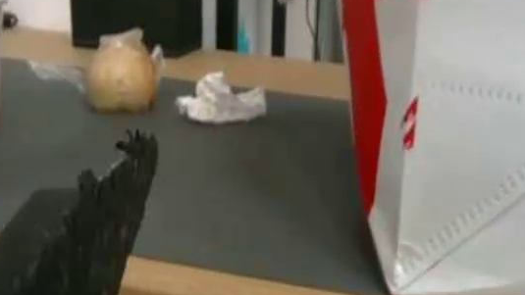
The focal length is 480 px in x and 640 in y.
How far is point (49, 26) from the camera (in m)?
1.012
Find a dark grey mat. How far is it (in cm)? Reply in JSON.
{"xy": [239, 180], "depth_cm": 40.8}
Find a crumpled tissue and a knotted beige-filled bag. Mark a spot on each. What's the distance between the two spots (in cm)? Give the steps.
Crumpled tissue: at (222, 99), depth ≈ 53.3 cm
Knotted beige-filled bag: at (122, 75), depth ≈ 53.6 cm
Difference across the image ≈ 11.6 cm
Depth difference = 53.6 − 53.3 = 0.3 cm
Total distance = √(difference across the image² + depth difference²) = √(11.6² + 0.3²) = 11.6 cm
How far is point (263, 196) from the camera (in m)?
0.386
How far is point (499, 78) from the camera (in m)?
0.251
